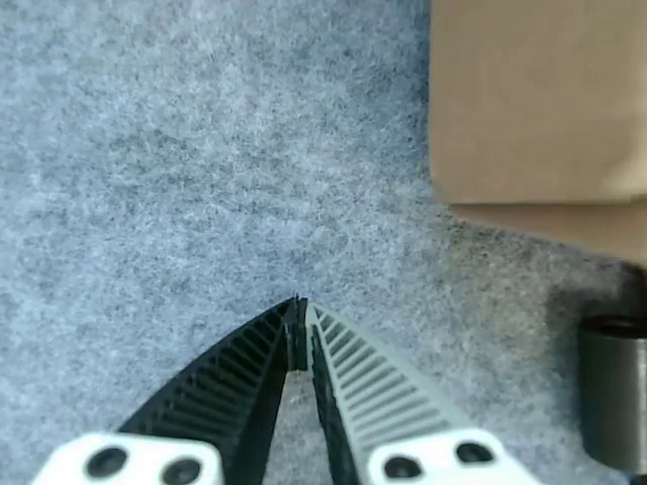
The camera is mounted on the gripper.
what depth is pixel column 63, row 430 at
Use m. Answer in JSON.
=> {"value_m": 0.125}
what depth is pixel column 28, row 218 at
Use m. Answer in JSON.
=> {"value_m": 0.120}
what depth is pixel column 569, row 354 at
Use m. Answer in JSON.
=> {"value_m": 0.120}
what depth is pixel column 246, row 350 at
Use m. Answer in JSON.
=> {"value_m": 0.102}
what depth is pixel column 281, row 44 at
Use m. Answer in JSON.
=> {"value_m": 0.113}
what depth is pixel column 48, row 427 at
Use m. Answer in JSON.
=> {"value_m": 0.125}
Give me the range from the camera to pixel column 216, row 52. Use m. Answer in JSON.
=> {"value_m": 0.114}
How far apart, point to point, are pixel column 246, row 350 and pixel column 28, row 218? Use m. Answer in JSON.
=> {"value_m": 0.069}
